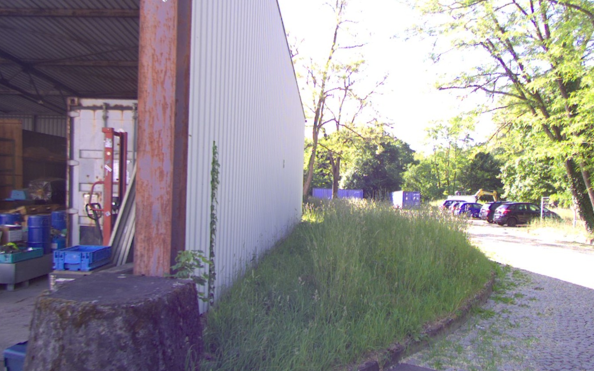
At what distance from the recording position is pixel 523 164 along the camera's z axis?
53.1m

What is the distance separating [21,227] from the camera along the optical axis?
645cm

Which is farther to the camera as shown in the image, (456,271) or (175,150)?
(456,271)

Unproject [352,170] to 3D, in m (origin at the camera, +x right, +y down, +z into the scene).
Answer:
(9.65, -2.49, 76.21)

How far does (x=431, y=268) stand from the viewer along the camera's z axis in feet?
21.2

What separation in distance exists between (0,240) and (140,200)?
380 centimetres

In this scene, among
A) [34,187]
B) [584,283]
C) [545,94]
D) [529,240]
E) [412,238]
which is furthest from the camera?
[545,94]

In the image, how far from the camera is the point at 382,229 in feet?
26.1

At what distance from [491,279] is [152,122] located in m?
6.84

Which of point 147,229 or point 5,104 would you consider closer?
point 147,229

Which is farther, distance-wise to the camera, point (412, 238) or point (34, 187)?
point (34, 187)

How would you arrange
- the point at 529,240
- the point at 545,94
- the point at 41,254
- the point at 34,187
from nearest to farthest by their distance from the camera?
the point at 41,254 < the point at 34,187 < the point at 529,240 < the point at 545,94

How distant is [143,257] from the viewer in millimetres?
3470

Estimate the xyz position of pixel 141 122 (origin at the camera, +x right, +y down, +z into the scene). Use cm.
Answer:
(-122, -48, 350)

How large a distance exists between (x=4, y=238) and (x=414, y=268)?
18.6ft

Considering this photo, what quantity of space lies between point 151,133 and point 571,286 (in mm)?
7763

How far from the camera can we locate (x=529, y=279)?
8.75 meters

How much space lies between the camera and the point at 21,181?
1349cm

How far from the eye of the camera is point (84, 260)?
3.47 metres

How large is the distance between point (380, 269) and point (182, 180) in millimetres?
3830

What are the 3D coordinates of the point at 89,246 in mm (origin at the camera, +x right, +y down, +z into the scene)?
(-1815, 512, 3859)

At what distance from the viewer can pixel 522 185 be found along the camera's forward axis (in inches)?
2093

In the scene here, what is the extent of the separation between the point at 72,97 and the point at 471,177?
72376 mm
